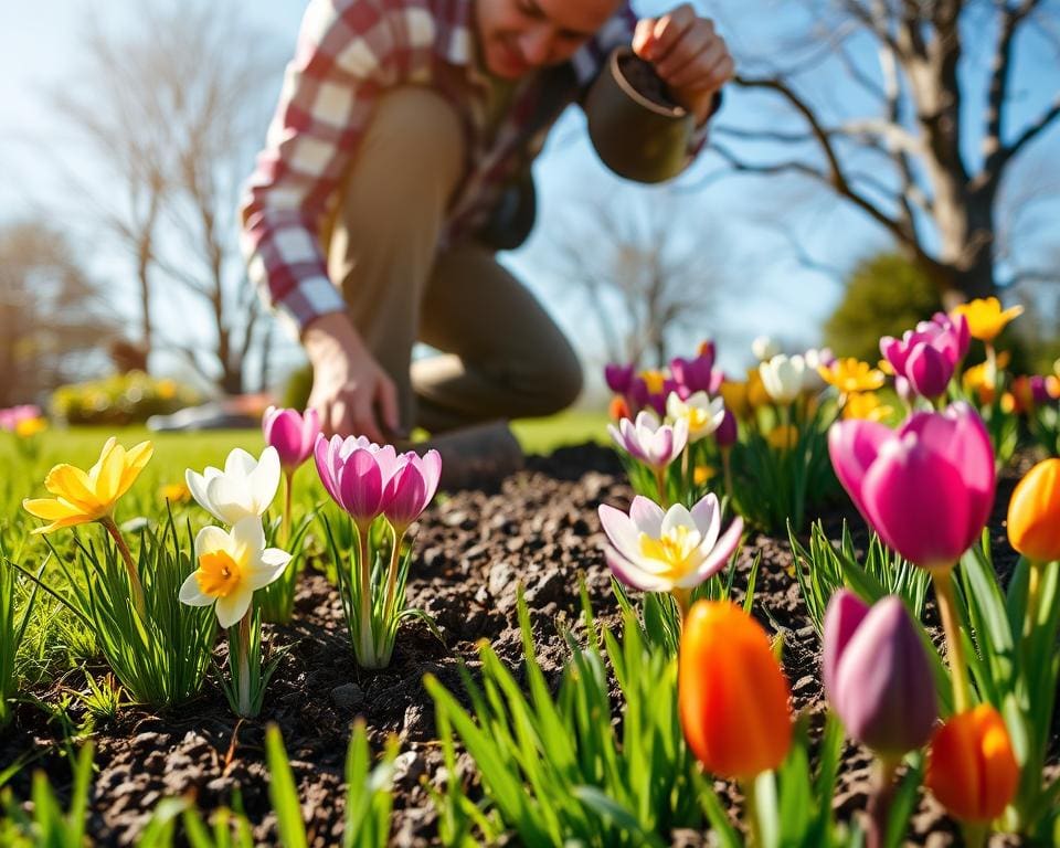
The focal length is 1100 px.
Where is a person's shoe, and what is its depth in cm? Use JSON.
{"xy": [475, 455], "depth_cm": 148.0}
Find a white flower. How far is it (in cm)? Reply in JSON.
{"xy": [667, 543], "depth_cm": 51.9}
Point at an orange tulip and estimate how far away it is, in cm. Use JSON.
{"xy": [731, 691], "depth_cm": 38.5}
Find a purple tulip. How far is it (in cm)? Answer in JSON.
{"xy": [879, 675], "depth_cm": 37.8}
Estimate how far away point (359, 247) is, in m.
1.306
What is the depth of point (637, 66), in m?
1.108
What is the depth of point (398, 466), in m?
0.598
